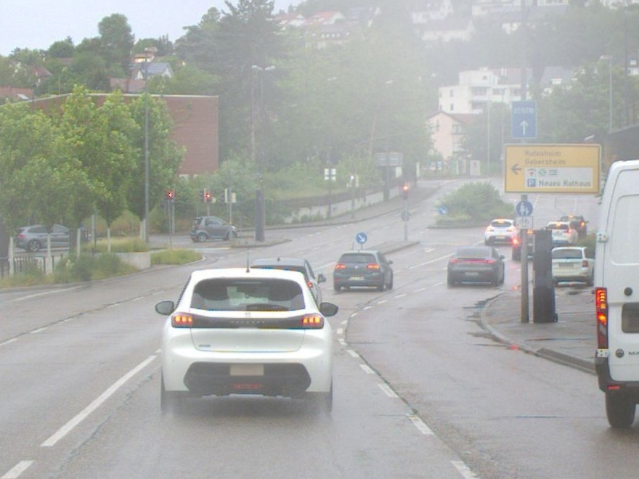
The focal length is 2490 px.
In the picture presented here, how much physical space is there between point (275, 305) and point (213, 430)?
2.58 metres

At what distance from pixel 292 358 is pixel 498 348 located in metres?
36.2

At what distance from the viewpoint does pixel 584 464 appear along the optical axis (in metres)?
18.5

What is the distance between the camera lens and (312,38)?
194 ft

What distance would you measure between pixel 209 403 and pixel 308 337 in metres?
1.12

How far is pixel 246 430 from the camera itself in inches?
841

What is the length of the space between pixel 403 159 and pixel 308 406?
1431 inches

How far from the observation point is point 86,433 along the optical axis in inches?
832

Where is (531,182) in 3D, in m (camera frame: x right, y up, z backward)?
(5.03, 1.34, -59.19)

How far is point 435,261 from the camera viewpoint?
195ft

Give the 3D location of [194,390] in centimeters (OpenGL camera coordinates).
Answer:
(-118, -141, -2336)

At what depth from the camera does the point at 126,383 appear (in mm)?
28498

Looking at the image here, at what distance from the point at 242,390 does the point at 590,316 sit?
3.71m

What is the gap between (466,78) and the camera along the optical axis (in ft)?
194

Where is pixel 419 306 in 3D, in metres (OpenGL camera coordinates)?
(2.37, -1.59, -59.29)

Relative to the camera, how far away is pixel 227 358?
2334cm

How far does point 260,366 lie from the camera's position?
76.6 ft
